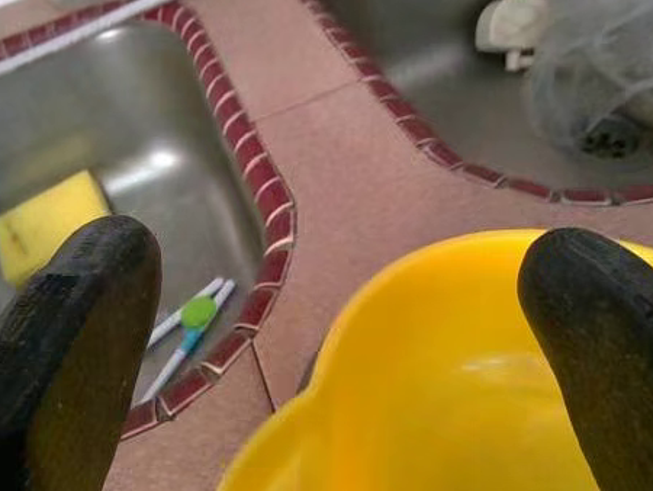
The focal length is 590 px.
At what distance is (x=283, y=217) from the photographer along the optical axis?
0.833 feet

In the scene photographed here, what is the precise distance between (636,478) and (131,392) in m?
0.071

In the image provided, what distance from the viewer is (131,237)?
3.62 inches

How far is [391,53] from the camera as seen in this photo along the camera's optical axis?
50.6 cm

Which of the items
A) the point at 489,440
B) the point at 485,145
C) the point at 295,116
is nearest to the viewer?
the point at 489,440

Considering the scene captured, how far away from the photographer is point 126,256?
0.287ft

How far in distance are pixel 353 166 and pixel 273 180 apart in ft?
0.123

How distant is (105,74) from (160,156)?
0.084 metres

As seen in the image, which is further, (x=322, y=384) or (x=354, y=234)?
(x=354, y=234)

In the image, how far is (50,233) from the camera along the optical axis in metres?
0.463

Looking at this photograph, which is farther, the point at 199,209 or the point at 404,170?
the point at 199,209

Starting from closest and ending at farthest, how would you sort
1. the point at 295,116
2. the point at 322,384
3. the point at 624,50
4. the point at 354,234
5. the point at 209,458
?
1. the point at 322,384
2. the point at 209,458
3. the point at 354,234
4. the point at 295,116
5. the point at 624,50

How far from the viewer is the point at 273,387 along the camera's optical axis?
0.663 ft

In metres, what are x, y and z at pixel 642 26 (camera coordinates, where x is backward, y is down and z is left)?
(-0.427, -0.160, -0.231)

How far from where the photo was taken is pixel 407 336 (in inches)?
5.89

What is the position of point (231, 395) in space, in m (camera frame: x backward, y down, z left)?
(-0.202, 0.051, 0.033)

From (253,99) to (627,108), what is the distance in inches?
11.08

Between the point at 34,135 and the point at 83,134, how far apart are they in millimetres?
37

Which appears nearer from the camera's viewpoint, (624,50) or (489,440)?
(489,440)

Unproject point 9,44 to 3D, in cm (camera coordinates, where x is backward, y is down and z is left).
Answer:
(-40.9, -14.7, 23.3)

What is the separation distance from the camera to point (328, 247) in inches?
9.33

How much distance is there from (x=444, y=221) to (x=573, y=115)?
0.880ft

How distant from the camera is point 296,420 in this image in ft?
0.393
